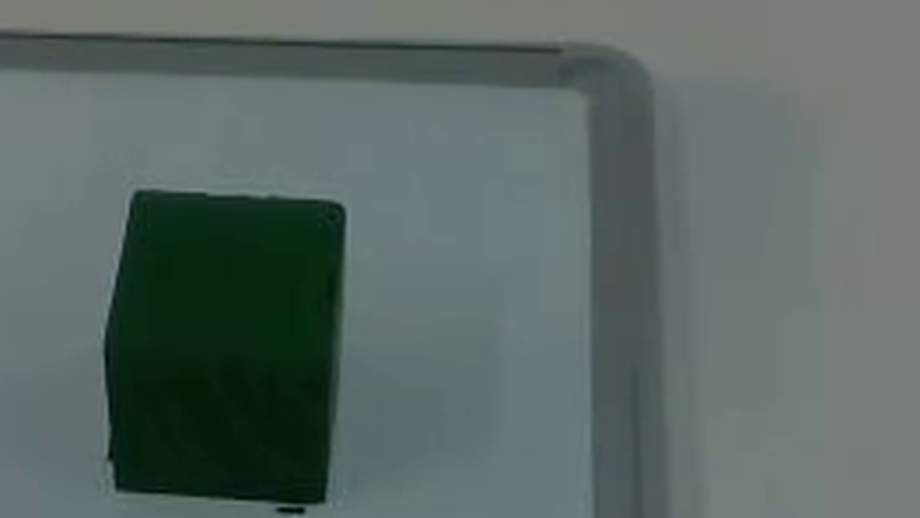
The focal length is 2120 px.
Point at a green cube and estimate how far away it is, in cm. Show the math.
Position in the image: (229, 281)
Endpoints: (213, 495), (231, 198)
Size in the image = sqrt((231 - 213)^2 + (495 - 198)^2) = 298 px
Actual size: about 6.7 cm
Depth = focal length * actual size / size in the image = 2120 * 6.7 / 298 = 47.7 cm
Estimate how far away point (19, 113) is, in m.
0.580
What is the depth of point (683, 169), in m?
0.560
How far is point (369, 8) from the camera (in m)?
0.608
